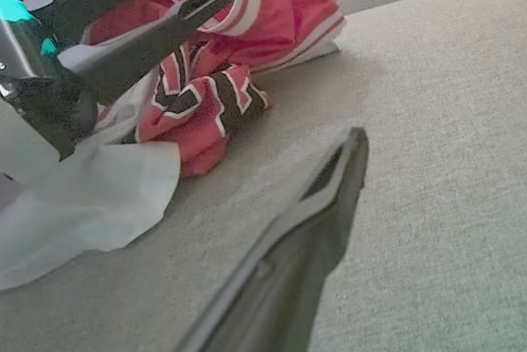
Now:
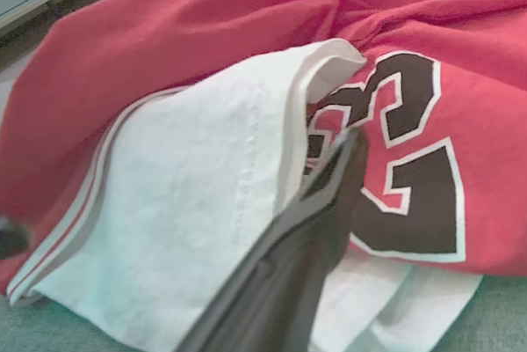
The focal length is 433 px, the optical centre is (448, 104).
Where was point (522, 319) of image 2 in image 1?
hidden
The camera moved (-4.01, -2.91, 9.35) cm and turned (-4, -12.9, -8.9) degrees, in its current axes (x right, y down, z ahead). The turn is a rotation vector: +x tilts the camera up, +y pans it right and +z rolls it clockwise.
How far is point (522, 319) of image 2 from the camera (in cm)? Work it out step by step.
In image 1: hidden, so can't triangulate
Estimated depth ≈ 12.4 cm
